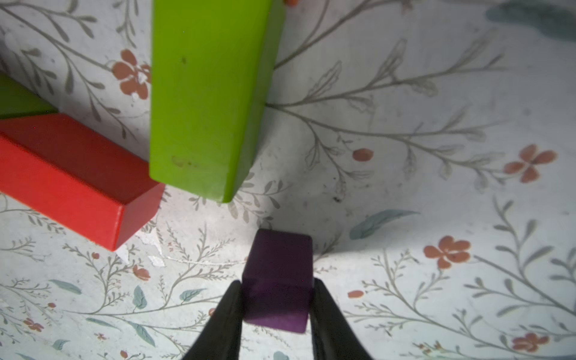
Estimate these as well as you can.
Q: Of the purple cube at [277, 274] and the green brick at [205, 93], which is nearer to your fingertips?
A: The purple cube.
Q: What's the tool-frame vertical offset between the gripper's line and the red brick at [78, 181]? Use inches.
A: 2.0 inches up.
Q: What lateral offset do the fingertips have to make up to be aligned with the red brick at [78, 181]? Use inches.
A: 3.1 inches to the left.
